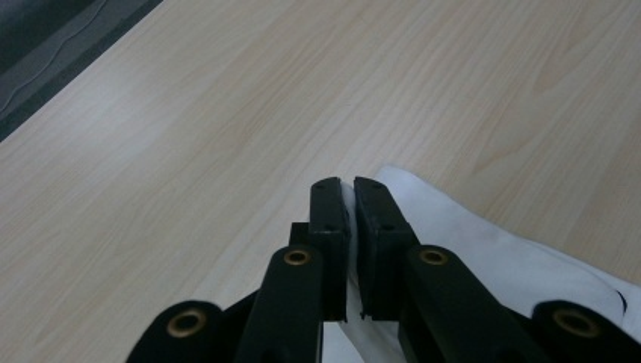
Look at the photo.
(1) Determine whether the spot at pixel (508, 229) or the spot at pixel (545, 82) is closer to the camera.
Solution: The spot at pixel (508, 229).
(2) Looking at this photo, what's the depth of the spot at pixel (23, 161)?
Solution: 11.0 in.
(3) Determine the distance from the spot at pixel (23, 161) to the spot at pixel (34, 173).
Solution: 0.7 in.
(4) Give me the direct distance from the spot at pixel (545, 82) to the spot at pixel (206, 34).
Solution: 11.6 in.
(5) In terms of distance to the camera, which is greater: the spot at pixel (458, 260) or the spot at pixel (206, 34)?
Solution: The spot at pixel (206, 34).
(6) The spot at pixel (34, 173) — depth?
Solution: 10.7 in.
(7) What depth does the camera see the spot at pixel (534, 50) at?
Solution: 10.4 in.
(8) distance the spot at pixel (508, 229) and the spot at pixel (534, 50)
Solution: 6.1 in.
